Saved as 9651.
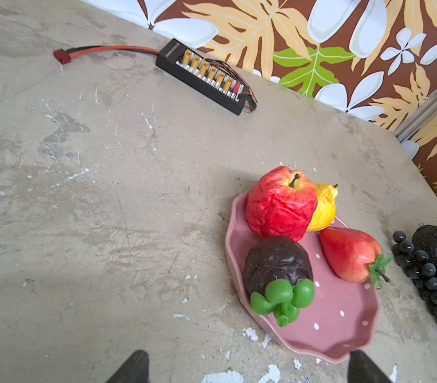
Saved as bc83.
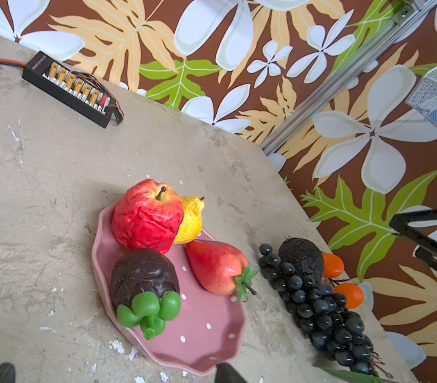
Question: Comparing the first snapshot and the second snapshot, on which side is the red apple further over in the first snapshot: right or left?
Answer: Right.

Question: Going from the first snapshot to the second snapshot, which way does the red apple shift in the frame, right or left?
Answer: Left.

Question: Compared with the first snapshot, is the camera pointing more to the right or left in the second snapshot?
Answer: Right.

